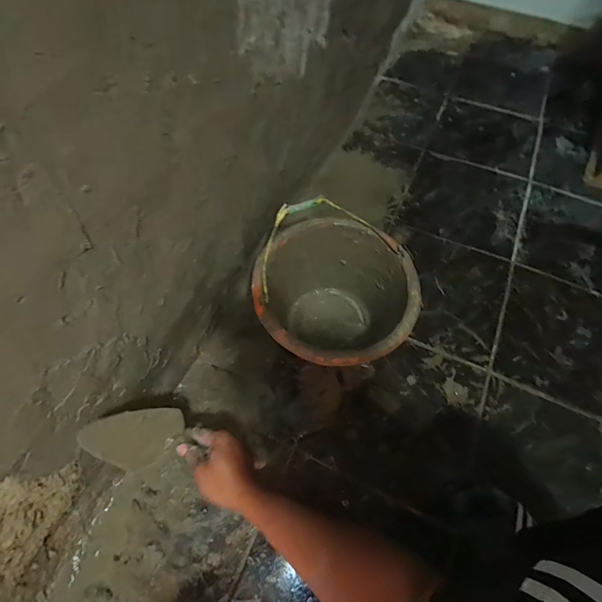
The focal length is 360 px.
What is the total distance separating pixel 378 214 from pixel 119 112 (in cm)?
70.7

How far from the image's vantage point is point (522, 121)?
1.020m

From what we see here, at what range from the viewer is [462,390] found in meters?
0.735

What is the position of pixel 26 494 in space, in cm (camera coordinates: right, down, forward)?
(-33.8, 23.7, 44.2)

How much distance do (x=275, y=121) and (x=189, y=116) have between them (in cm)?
26.1

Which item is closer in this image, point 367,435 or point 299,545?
point 299,545

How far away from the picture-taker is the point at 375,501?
0.618 metres

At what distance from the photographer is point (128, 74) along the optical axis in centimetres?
34.4

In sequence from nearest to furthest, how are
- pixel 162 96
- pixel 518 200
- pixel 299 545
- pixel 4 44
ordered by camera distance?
pixel 4 44, pixel 162 96, pixel 299 545, pixel 518 200

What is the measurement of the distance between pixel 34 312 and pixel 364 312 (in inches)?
23.46

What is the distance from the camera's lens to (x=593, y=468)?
2.234 ft

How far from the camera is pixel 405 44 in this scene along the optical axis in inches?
48.43

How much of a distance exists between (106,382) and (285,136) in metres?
0.554

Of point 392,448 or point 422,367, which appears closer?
point 392,448

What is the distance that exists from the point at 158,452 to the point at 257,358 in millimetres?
278

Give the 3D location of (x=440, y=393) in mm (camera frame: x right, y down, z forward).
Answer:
(284, 190, 737)

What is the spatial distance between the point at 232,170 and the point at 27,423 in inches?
17.03

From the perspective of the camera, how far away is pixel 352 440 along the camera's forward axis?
0.682m

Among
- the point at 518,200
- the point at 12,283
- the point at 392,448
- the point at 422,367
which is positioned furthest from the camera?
the point at 518,200

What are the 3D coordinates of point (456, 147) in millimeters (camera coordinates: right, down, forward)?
(456, -449, 1053)

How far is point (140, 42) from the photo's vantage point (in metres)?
0.340

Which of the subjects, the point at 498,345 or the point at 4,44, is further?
the point at 498,345

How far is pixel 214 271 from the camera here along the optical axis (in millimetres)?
681
